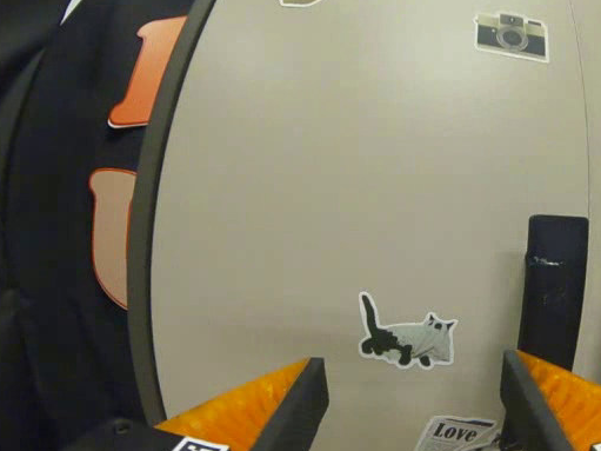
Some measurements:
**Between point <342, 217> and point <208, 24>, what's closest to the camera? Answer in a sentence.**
Of point <342, 217> and point <208, 24>, the camera is closer to point <342, 217>.

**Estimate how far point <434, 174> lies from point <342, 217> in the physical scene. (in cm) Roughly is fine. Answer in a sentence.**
The segment joining point <342, 217> and point <434, 174> has a length of 6 centimetres.

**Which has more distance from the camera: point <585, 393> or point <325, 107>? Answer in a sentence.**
Ranking point <325, 107> and point <585, 393> by depth, the farther comes out as point <325, 107>.

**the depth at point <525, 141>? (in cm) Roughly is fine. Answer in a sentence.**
The depth of point <525, 141> is 20 centimetres.

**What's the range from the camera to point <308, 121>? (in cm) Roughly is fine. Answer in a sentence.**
By my estimate, point <308, 121> is 23 centimetres from the camera.

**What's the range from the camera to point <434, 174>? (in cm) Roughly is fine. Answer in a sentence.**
Measured from the camera, point <434, 174> is 21 centimetres away.

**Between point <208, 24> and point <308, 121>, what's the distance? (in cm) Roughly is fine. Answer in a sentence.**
The Euclidean distance from point <208, 24> to point <308, 121> measures 14 centimetres.

